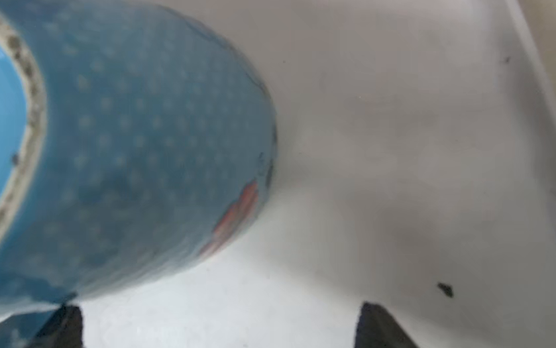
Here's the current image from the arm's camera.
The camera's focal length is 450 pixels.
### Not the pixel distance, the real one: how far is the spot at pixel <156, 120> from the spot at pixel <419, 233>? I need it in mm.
100 millimeters

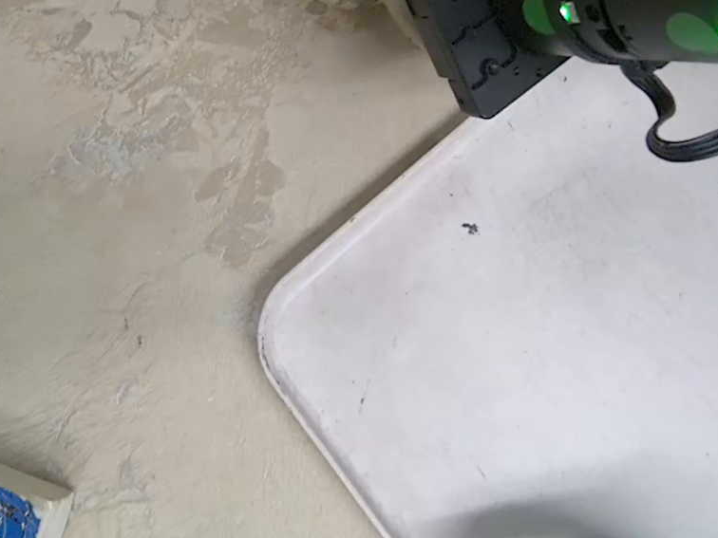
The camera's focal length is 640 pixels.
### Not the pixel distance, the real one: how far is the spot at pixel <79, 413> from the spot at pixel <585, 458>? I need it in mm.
242 millimeters

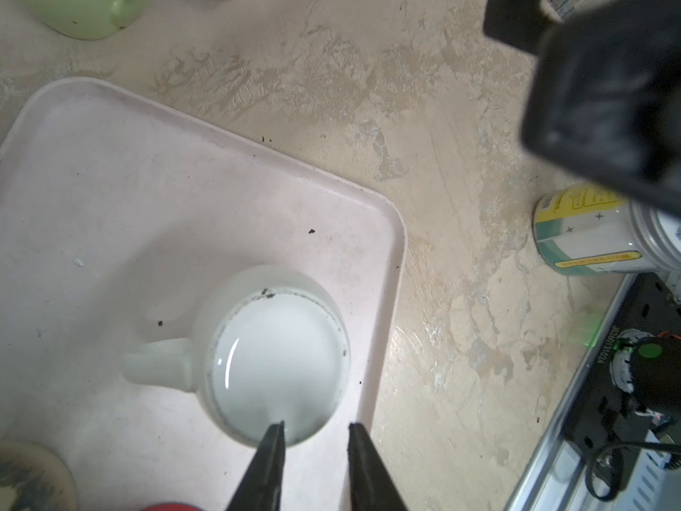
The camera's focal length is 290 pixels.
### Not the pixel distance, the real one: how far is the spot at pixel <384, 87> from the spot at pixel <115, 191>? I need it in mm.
233 millimeters

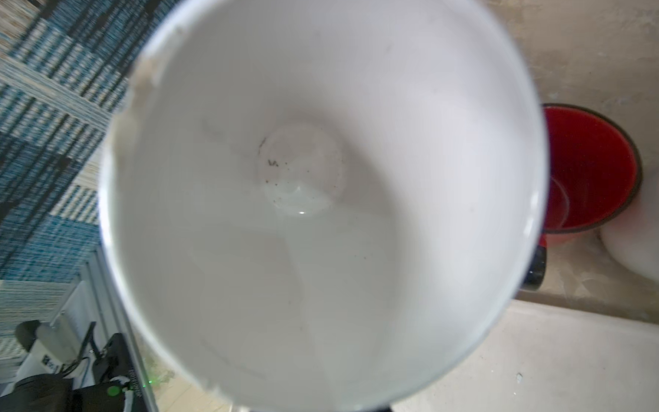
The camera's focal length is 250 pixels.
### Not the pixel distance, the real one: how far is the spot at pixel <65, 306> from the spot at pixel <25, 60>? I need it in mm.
452 millimeters

